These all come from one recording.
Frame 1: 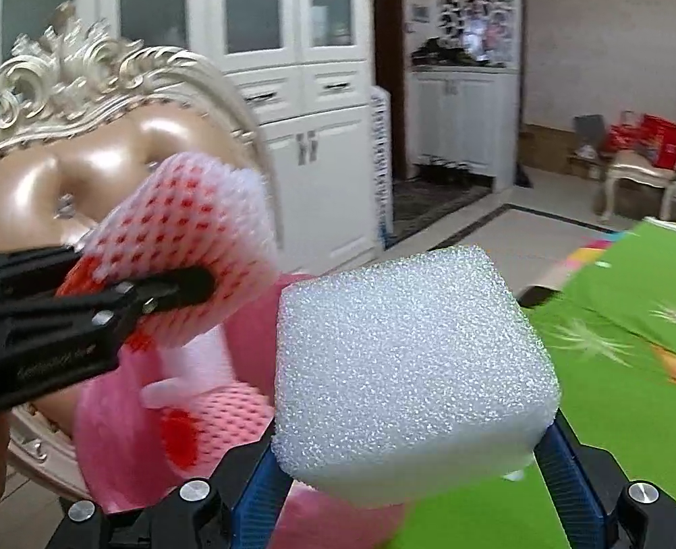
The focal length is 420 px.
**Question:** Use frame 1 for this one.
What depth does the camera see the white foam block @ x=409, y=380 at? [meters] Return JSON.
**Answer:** {"answer_m": 0.094}

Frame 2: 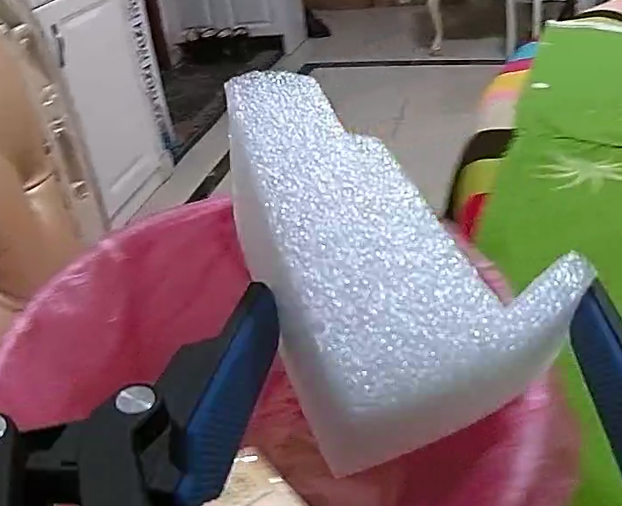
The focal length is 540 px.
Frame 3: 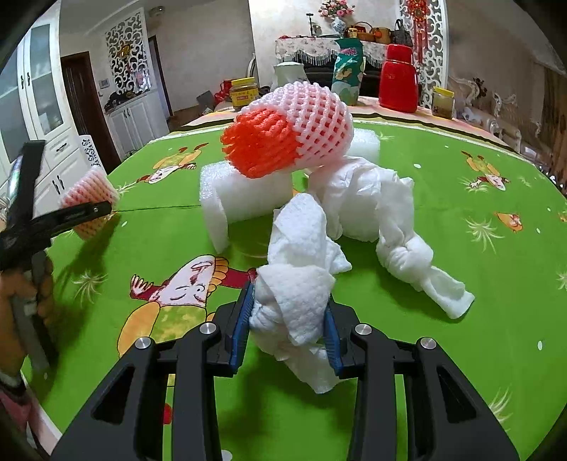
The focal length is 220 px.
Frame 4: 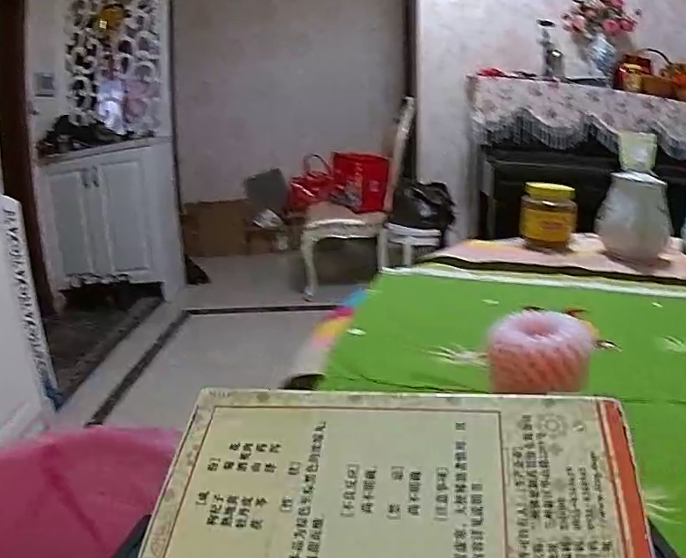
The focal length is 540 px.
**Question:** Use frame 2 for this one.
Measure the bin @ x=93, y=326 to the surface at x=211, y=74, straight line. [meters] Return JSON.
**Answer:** {"answer_m": 2.915}

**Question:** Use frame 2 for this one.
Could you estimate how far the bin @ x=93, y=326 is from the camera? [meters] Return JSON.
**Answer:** {"answer_m": 0.268}

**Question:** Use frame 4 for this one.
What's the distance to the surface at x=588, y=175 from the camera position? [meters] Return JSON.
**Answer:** {"answer_m": 2.253}

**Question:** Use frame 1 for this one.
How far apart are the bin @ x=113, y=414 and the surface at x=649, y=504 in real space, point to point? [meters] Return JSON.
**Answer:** {"answer_m": 0.303}

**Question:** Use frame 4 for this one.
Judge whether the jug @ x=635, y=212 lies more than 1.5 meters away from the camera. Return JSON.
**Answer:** {"answer": false}

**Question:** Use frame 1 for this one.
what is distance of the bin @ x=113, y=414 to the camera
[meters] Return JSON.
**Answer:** {"answer_m": 0.253}

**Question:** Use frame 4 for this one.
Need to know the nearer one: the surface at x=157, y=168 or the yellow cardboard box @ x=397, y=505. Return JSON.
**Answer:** {"answer": "yellow cardboard box @ x=397, y=505"}

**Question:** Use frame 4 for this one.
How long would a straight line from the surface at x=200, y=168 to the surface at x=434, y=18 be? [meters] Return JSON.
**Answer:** {"answer_m": 2.284}

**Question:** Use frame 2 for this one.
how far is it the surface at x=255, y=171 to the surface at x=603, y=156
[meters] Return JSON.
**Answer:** {"answer_m": 0.314}

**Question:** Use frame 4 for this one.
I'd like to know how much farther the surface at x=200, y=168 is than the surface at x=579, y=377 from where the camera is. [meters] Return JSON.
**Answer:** {"answer_m": 3.848}

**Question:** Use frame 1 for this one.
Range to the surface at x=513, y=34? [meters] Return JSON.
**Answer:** {"answer_m": 2.623}

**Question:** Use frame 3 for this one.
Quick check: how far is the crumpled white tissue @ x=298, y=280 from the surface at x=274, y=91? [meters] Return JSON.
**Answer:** {"answer_m": 0.136}

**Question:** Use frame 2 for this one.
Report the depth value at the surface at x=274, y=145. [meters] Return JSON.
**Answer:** {"answer_m": 0.117}

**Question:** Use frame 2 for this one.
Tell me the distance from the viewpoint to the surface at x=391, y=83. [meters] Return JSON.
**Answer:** {"answer_m": 2.509}

